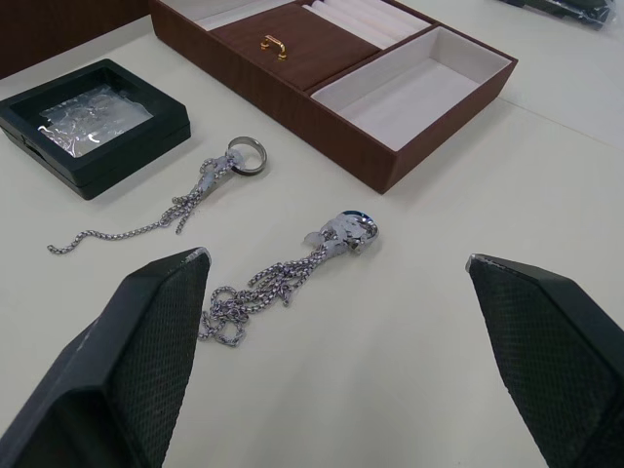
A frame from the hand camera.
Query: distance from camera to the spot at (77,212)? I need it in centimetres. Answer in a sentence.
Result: Its depth is about 17.9 cm.
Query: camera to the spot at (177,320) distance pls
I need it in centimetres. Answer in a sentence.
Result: It's roughly 8.0 cm from the lens.
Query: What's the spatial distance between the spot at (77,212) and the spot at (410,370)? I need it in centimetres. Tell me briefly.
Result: Close to 16.6 cm.
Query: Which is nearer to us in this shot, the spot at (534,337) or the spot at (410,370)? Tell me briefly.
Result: The spot at (534,337), it seems.
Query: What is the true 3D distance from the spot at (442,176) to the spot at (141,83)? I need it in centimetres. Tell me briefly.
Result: Somewhere around 18.3 cm.
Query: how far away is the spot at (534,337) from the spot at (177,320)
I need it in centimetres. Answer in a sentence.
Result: I'd say 7.3 cm.
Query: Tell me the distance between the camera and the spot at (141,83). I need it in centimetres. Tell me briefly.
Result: Somewhere near 21.5 cm.
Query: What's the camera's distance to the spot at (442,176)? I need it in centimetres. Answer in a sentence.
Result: The depth is 22.4 cm.
